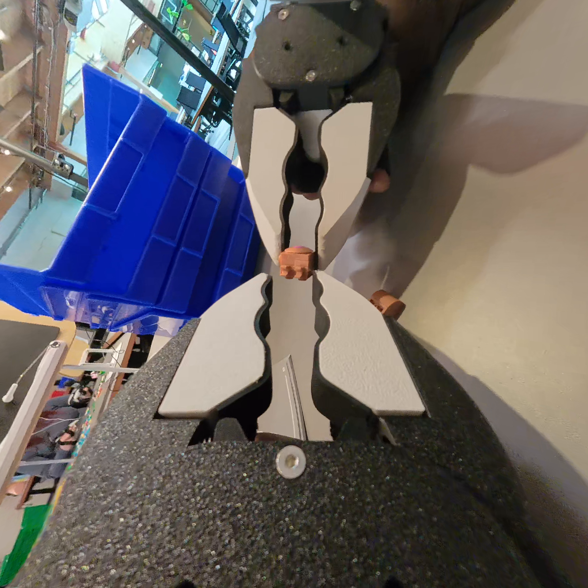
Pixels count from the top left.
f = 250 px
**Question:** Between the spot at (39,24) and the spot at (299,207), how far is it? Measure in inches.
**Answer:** 289.8 in

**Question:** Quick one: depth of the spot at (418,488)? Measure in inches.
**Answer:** 1.8 in

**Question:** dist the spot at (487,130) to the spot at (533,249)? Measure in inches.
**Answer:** 3.7 in

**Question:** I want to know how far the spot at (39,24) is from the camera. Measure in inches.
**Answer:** 165.3 in

